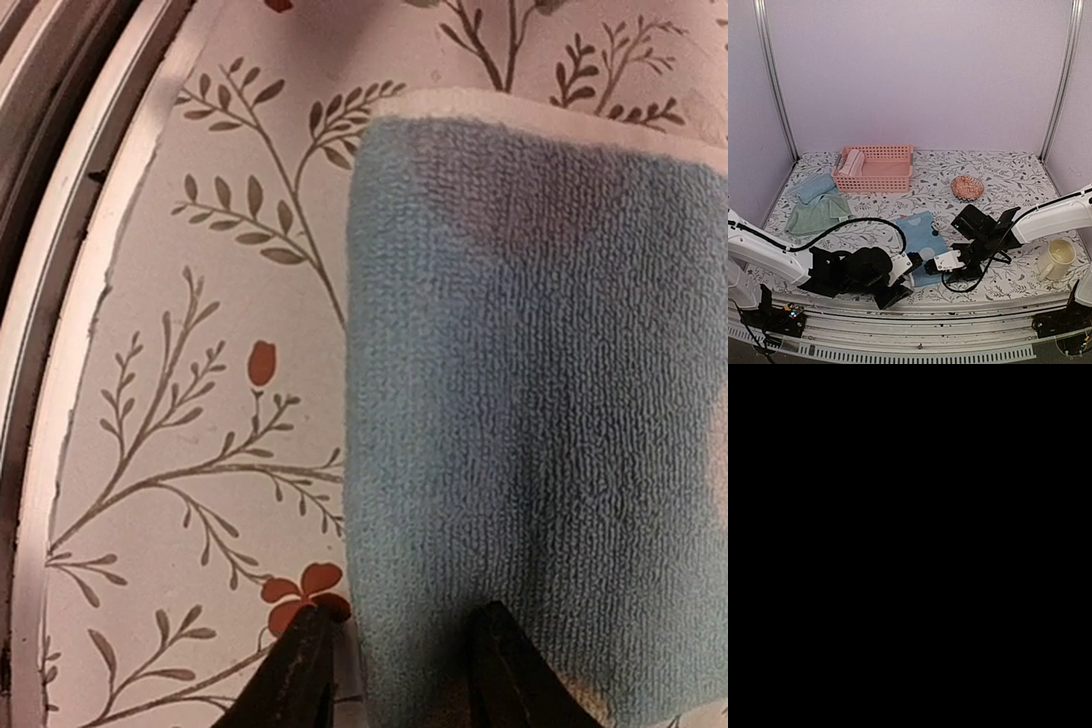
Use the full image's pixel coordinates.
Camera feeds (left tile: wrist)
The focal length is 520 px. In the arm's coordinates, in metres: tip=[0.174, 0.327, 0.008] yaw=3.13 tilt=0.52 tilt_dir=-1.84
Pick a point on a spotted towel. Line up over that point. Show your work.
Spotted towel: at (558, 379)
Where the gripper would land: (400, 624)
Error right in the picture ~ 0.029 m
Error up in the picture ~ 0.048 m
Picture right, in the arm's axes = (cos(yaw), sin(yaw)) = (cos(3.13), sin(3.13)) = (-1.000, 0.012)
Picture up, in the arm's axes = (-sin(yaw), cos(yaw)) = (-0.012, -1.000)
Move = error right * picture right + error up * picture up = 0.029 * (-1.000, 0.012) + 0.048 * (-0.012, -1.000) = (-0.030, -0.048) m
New position = tip + move = (0.174, 0.327) + (-0.030, -0.048) = (0.144, 0.279) m
Length of the move = sqrt((-0.030)**2 + (-0.048)**2) = 0.057 m
Already lined up (within 0.02 m)? 0.057 >= 0.02, so no
